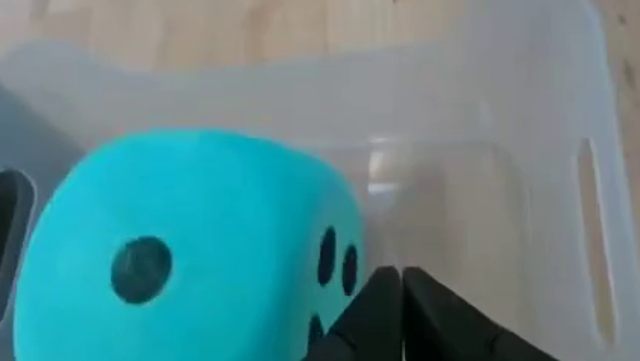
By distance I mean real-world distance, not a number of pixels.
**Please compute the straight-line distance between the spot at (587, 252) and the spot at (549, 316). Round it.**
Around 3 cm, point to point.

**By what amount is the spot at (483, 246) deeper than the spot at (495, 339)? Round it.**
My estimate is 12 cm.

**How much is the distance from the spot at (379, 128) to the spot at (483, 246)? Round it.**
About 7 cm apart.

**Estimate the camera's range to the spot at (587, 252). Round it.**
18 cm or so.

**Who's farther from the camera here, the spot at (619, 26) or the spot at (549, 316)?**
My answer is the spot at (619, 26).

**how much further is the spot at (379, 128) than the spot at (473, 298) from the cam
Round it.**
Just about 4 cm.

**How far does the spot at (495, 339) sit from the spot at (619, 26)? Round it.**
roughly 19 cm

